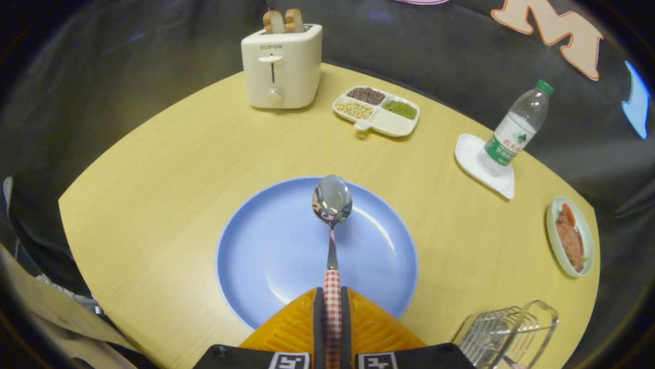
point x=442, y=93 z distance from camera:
568 mm
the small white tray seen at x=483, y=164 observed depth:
370 mm
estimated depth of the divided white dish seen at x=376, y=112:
432 mm
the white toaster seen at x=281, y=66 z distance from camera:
344 mm
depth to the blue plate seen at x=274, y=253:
239 mm
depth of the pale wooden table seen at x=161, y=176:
312 mm
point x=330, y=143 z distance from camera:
383 mm
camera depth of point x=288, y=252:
242 mm
